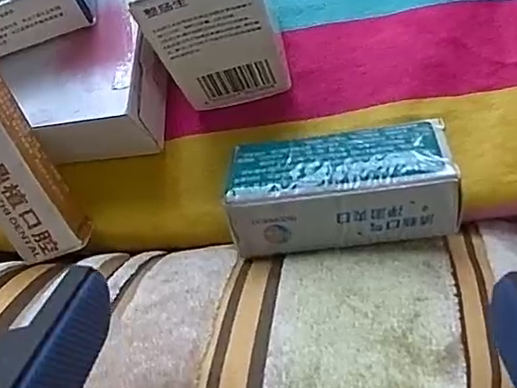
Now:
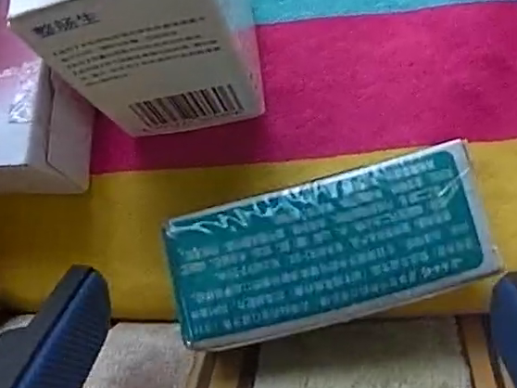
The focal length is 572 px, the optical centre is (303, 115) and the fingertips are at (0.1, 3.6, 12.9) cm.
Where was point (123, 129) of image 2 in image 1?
[190, 103]
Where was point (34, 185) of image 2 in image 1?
[121, 146]
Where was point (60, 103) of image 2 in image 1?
[146, 80]
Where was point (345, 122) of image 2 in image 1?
[348, 90]
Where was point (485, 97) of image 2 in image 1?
[446, 66]
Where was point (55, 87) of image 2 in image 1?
[143, 68]
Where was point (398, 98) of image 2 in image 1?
[385, 71]
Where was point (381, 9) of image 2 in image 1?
[369, 15]
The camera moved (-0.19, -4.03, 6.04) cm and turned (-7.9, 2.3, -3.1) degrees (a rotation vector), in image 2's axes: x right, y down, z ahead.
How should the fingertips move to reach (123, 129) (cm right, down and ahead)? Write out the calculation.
Same point in image 1: (190, 103)
Lens distortion: small
Without the rotation = (190, 103) rotated by (7.9, -2.3, 3.1) degrees = (167, 16)
Parallax in y = 16 − 129 = -113 px
Pixels from centre = 16 − 115 = -99 px
Depth = (focal length × move down − pixels from centre × move ahead) / parallax = (572 × (-4.03) − (-99) × 6.04) / (-113) = (-2305.16 − (-597.96)) / (-113) = -1707.2 / (-113) = 15.1 cm
Right of the camera ≈ -4.9 cm
Down from the camera ≈ 0.4 cm
From the fingertips = (right, down, depth) − fingertips = (-4.9, 0.4, 15.1) − (0.1, 3.6, 12.9) = (-5.0, -3.2, 2.2) cm
Is that point where the fingertips would close? no
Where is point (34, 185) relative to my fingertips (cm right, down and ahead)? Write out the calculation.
Same point in image 1: (121, 146)
Lens distortion: noticeable, but triangulation still works here
Without the rotation = (121, 146) rotated by (7.9, -2.3, 3.1) degrees = (95, 56)
Parallax in y = 56 − 185 = -129 px
Pixels from centre = 56 − 115 = -59 px
Depth = (focal length × move down − pixels from centre × move ahead) / parallax = (572 × (-4.03) − (-59) × 6.04) / (-129) = (-2305.16 − (-356.36)) / (-129) = -1948.8 / (-129) = 15.1 cm
Right of the camera ≈ -7.8 cm
Down from the camera ≈ 2.0 cm
From the fingertips = (right, down, depth) − fingertips = (-7.8, 2.0, 15.1) − (0.1, 3.6, 12.9) = (-7.9, -1.6, 2.2) cm
Is that point where the fingertips would close? no
